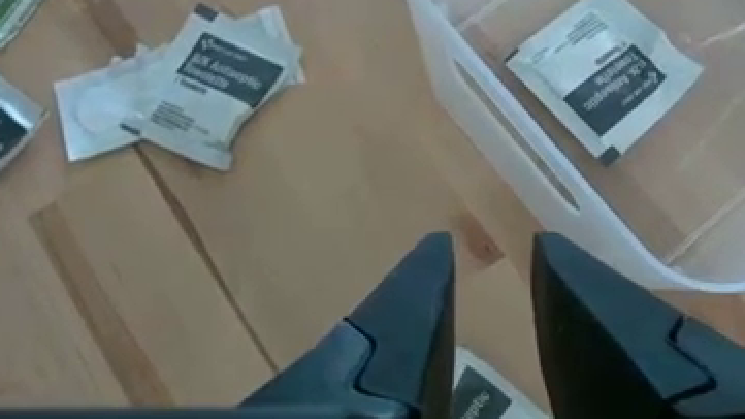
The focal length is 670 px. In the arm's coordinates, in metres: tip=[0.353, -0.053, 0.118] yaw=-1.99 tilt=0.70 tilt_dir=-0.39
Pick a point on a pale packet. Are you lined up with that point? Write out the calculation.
Pale packet: at (230, 65)
Spot straight below the gripper: (484, 336)
Gap right in the picture ~ -0.096 m
Gap up in the picture ~ 0.100 m
Picture right, in the arm's axes = (cos(yaw), sin(yaw)) = (cos(-1.99), sin(-1.99)) = (-0.407, -0.913)
Picture up, in the arm's axes = (-sin(yaw), cos(yaw)) = (0.913, -0.407)
Move = gap right * picture right + gap up * picture up = -0.096 * (-0.407, -0.913) + 0.100 * (0.913, -0.407) = (0.130, 0.047) m
New position = tip + move = (0.353, -0.053) + (0.130, 0.047) = (0.483, -0.006) m
Distance to move = sqrt(0.130**2 + 0.047**2) = 0.138 m
Lined up (within 0.02 m)? 0.138 >= 0.02, so no
